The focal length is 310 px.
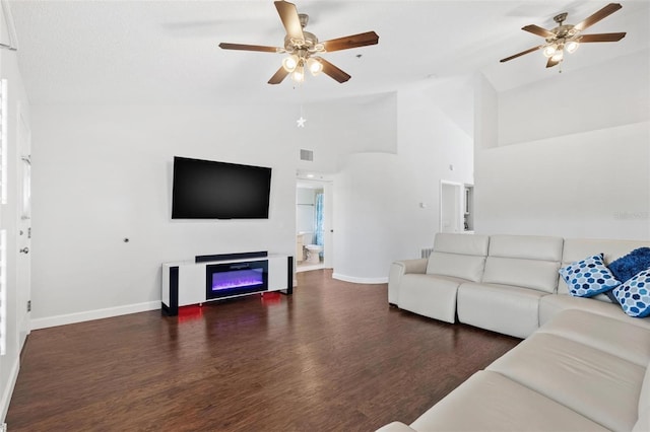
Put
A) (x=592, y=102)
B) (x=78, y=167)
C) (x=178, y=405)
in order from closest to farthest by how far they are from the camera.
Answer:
1. (x=178, y=405)
2. (x=78, y=167)
3. (x=592, y=102)

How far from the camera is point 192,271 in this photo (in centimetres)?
395

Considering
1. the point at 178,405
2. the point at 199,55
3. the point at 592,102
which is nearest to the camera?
the point at 178,405

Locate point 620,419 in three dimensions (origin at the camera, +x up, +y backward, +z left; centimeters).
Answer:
(-74, -112, -108)

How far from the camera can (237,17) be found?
2.50 meters

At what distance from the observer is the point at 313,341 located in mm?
2977

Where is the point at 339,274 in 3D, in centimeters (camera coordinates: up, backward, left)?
(-112, -587, -28)

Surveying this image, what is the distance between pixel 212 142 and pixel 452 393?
14.1 ft

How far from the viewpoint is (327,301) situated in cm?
438

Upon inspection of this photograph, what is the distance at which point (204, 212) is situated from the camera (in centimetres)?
434

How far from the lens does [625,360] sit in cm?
159

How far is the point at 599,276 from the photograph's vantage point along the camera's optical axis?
8.91 feet

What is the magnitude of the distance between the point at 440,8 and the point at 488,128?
9.98 feet

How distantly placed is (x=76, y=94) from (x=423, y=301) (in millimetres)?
4481

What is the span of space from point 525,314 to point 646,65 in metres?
4.12

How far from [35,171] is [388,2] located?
3981 millimetres

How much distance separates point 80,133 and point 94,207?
87cm

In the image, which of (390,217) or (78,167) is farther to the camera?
(390,217)

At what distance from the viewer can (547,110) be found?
5.02 metres

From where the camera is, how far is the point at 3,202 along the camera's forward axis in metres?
1.81

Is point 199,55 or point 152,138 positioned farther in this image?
point 152,138

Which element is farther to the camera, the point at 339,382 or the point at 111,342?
the point at 111,342

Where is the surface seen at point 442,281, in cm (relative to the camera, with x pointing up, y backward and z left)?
(-76, -357, -137)
